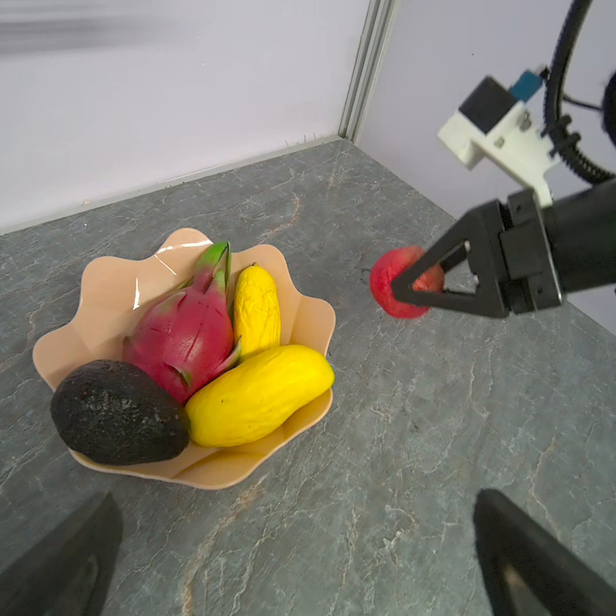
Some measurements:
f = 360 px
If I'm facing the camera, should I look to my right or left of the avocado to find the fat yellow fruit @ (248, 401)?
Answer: left
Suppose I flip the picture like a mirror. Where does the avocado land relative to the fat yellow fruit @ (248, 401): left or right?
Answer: right
